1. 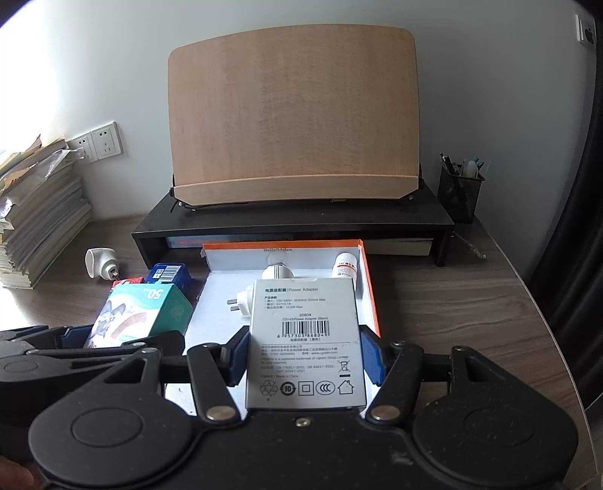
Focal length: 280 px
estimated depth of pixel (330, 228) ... 36.8 centimetres
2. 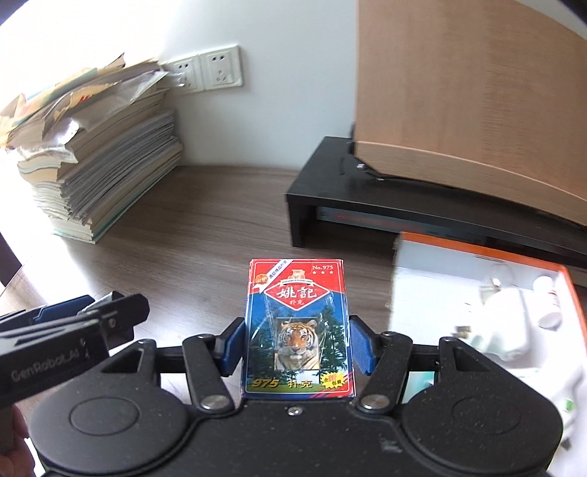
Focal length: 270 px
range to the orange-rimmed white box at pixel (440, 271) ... 28.2 centimetres
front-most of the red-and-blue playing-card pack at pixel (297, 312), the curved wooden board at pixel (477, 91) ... the red-and-blue playing-card pack
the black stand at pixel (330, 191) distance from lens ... 28.8 centimetres
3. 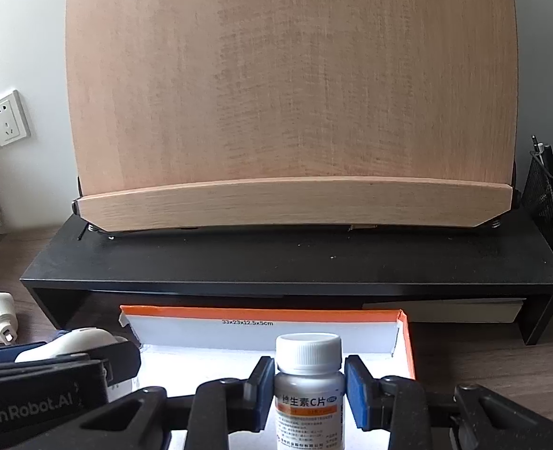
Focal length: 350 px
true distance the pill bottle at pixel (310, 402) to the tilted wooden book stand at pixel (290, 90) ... 21.4 centimetres
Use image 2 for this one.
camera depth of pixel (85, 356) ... 7.9 centimetres
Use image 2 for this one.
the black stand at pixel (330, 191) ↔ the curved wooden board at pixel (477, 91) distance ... 21.7 centimetres
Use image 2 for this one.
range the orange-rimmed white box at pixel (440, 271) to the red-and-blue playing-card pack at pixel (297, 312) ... 22.0 centimetres
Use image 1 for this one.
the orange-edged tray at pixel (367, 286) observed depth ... 31.0 centimetres
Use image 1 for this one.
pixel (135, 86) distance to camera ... 42.8 centimetres
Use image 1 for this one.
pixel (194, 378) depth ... 7.1 centimetres
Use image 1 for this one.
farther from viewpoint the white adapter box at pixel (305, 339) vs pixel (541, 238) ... pixel (541, 238)
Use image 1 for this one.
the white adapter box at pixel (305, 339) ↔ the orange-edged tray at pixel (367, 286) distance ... 19.8 centimetres
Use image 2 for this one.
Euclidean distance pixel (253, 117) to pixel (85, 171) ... 31.5 centimetres
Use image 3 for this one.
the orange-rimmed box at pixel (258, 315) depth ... 25.1 centimetres
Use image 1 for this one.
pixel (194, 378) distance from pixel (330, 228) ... 31.5 centimetres
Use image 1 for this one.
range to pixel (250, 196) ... 40.6 centimetres
